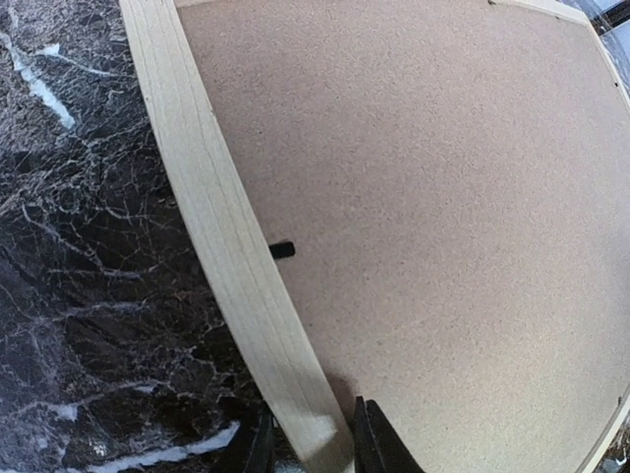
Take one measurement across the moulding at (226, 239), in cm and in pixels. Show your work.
True size ≈ 1.9 cm
Opposite edges: (197, 252), (259, 227)
Apparent size = √((259 - 197)² + (252 - 227)²) = 67 px
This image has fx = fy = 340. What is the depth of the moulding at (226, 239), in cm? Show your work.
Distance = focal length × true size / apparent size = 340 × 1.9 / 67 = 9.6 cm
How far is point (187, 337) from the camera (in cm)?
10.3
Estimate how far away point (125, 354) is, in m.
0.096
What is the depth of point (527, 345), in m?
0.126
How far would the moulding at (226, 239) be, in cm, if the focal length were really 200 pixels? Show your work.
Distance = focal length × true size / apparent size = 200 × 1.9 / 67 = 5.7 cm
